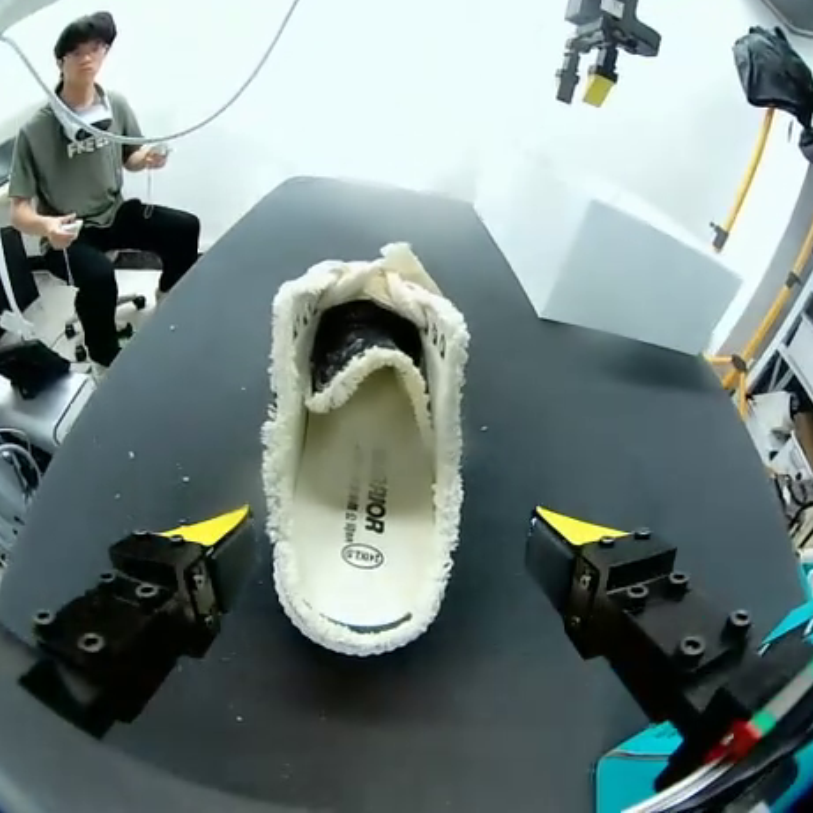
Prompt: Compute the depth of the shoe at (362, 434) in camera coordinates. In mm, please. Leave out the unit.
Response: 196

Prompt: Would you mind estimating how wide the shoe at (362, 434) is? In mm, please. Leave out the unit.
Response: 75

